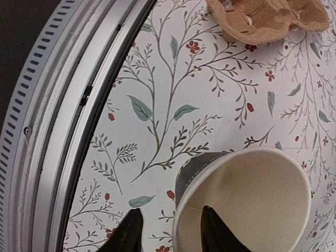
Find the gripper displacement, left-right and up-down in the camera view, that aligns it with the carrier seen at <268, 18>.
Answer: Right 12.5 centimeters, then up 13.4 centimeters
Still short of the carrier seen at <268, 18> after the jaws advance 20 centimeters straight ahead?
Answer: No
